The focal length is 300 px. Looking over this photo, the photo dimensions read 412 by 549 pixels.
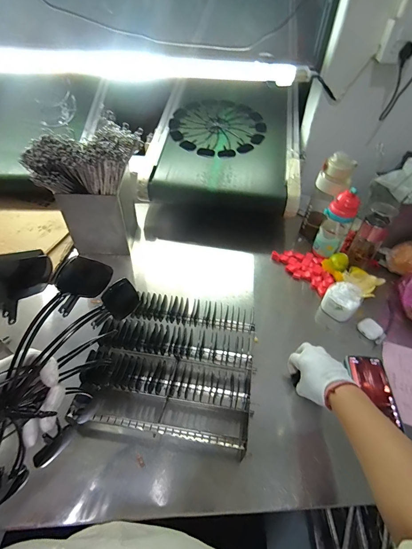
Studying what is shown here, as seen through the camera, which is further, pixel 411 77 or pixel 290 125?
pixel 290 125

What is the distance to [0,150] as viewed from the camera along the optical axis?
103.7cm

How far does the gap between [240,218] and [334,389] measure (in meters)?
0.687

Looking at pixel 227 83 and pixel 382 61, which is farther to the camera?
pixel 227 83

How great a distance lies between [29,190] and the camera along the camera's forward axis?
0.938 meters

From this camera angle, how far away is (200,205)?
3.391ft

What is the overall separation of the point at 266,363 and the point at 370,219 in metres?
0.922

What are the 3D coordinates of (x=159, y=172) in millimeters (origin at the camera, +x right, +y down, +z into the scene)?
(-143, -312, 906)

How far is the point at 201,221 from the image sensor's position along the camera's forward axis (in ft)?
3.469

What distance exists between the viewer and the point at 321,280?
31.39 inches

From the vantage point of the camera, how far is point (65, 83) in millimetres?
1076

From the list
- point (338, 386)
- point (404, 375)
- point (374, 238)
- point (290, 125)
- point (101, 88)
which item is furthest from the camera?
point (101, 88)

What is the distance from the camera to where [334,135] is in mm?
925

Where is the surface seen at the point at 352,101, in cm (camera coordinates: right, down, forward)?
(42.8, -50.6, 86.6)

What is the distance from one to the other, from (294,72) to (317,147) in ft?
0.752

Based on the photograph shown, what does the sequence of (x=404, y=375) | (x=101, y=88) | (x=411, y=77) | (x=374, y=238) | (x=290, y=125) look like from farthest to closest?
(x=101, y=88) → (x=290, y=125) → (x=411, y=77) → (x=374, y=238) → (x=404, y=375)

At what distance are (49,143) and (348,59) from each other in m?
0.803

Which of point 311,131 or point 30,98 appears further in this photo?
point 30,98

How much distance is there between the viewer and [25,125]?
106.6cm

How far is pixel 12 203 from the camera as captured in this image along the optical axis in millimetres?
965

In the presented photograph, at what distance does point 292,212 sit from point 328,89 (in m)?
0.373

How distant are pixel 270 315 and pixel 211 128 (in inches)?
36.08

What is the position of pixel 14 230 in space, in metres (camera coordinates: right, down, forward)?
(-0.578, -0.132, 0.894)
